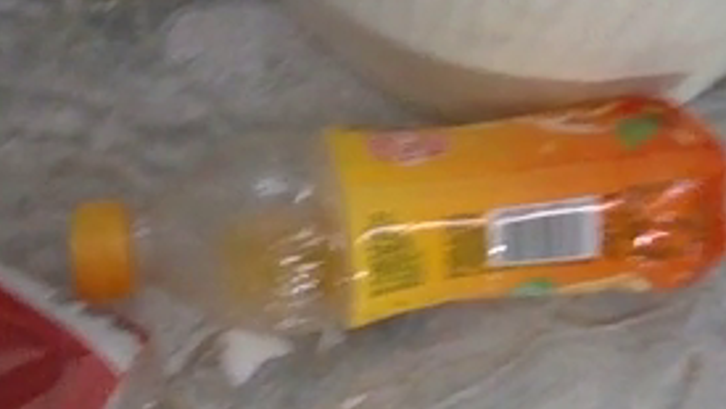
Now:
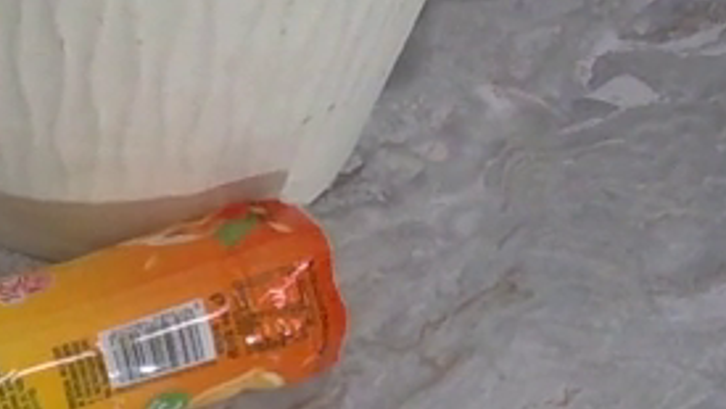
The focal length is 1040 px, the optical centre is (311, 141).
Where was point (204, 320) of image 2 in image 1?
[591, 216]
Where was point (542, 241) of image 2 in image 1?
out of view
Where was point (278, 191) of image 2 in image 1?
[671, 91]
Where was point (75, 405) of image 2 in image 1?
[453, 273]
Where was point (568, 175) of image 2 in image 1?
out of view
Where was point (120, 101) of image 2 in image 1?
out of view
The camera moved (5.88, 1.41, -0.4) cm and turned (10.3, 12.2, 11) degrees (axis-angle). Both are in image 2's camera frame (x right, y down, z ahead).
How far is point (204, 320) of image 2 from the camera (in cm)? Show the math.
In image 1: (591, 216)
Lens distortion: small
Corrected for the turn = (591, 216) rotated by (-10.3, -12.2, -11) degrees = (395, 368)
Parallax in x = 395 - 204 = 191 px
Pixels from centre = 395 - 311 = 84 px
Depth = (focal length * move right - pixels from centre * move ahead) / parallax = (1040 * 5.88 - 84 * (-0.4)) / 191 = (6115.2 - (-33.6)) / 191 = 6148.8 / 191 = 32.2 cm
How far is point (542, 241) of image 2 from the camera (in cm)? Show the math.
In image 1: out of view, so can't triangulate
Depth by eye: about 43.2 cm
